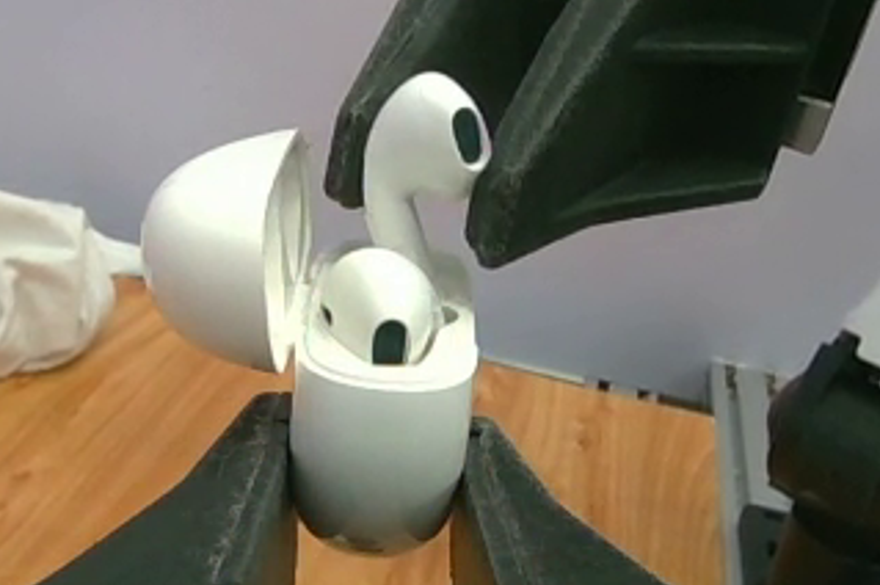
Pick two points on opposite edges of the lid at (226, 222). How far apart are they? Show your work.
Actual size ≈ 2.5 cm
Endpoints: (226, 147), (226, 357)
Apparent size = 357 − 147 = 210 px
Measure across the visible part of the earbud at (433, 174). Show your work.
Actual size ≈ 1.4 cm
Endpoints: (368, 142), (470, 192)
Apparent size = √((470 − 368)² + (192 − 142)²) = 114 px
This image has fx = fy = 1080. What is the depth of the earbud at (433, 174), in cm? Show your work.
Depth = focal length × actual size ÷ apparent size = 1080 × 1.4 ÷ 114 = 13.3 cm
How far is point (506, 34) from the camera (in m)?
0.154
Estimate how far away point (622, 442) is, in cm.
69.2
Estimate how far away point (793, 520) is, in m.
0.513
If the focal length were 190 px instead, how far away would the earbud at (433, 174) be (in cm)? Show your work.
Depth = focal length × actual size ÷ apparent size = 190 × 1.4 ÷ 114 = 2.3 cm
